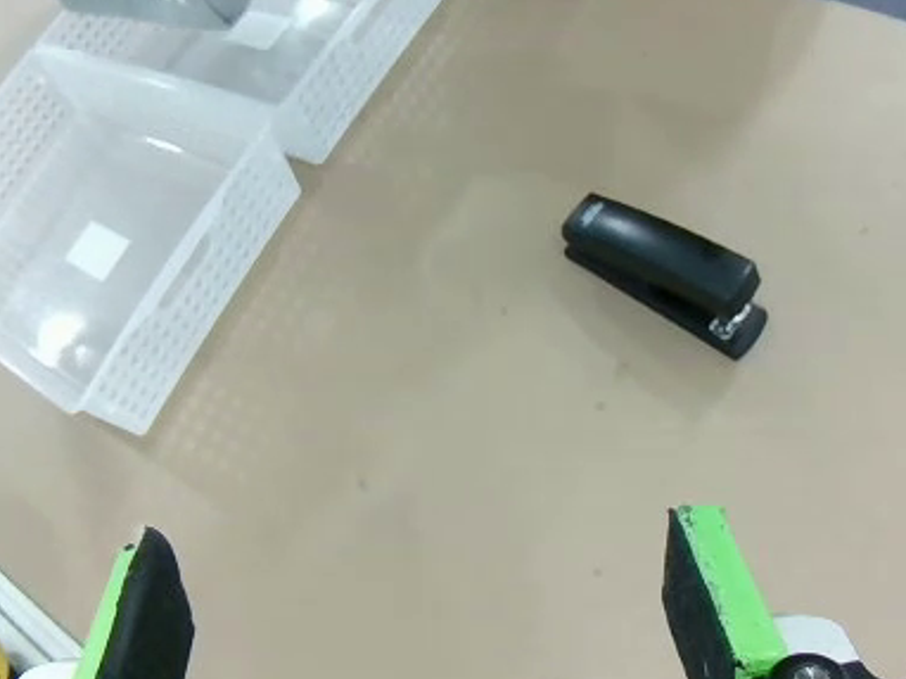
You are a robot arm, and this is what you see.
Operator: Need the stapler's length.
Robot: around 119mm
